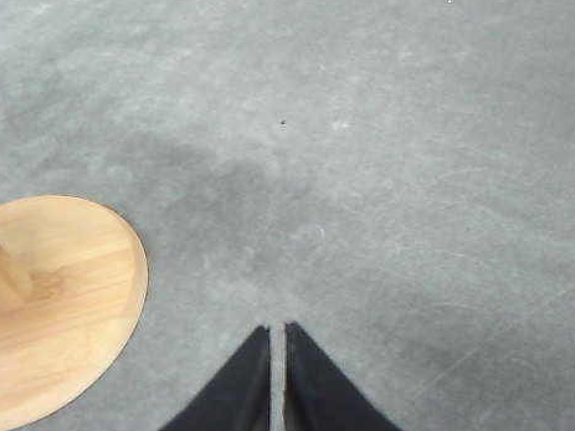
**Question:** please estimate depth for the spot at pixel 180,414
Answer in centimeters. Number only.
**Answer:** 9

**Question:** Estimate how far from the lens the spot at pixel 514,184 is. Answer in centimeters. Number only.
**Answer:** 35

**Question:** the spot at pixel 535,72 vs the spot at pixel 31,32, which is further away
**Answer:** spot at pixel 31,32

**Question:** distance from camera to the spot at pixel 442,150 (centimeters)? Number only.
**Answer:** 37

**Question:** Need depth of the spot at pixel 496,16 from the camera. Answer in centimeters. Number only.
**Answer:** 45

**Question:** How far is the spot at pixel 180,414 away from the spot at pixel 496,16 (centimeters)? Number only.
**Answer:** 45

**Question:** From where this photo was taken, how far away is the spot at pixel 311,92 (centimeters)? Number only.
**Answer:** 42

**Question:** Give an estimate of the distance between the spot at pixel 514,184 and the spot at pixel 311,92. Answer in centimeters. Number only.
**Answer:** 16

